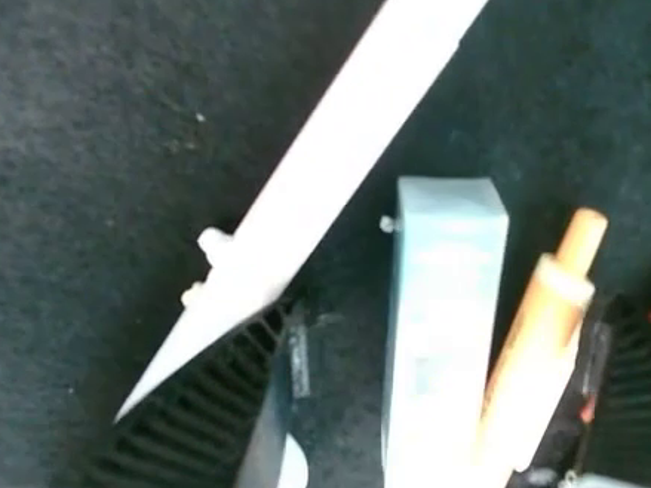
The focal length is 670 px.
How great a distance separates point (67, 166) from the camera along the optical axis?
0.12 m

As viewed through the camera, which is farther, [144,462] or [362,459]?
[362,459]

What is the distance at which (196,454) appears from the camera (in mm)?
91

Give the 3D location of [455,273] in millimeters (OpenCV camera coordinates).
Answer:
(24, 5, 123)

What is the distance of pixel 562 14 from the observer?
0.12 meters

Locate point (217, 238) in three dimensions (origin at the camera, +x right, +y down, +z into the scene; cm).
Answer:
(-2.1, -0.1, 13.1)

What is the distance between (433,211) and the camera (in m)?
0.12

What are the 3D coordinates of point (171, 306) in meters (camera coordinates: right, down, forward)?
(-0.032, 0.013, 0.142)

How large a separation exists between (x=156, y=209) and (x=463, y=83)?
0.06 metres

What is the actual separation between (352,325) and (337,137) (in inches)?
1.83

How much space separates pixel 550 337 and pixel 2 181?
11.0 centimetres

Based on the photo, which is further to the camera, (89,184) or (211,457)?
(89,184)

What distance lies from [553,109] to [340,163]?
0.141 feet

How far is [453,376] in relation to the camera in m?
0.14

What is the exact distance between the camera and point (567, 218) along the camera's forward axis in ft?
0.45

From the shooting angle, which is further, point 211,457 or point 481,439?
point 481,439

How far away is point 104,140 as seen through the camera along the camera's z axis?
0.12 m

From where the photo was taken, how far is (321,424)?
158 millimetres

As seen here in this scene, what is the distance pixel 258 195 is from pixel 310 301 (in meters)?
0.03

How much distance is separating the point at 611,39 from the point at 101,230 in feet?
0.34

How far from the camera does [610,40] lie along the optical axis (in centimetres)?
12.0
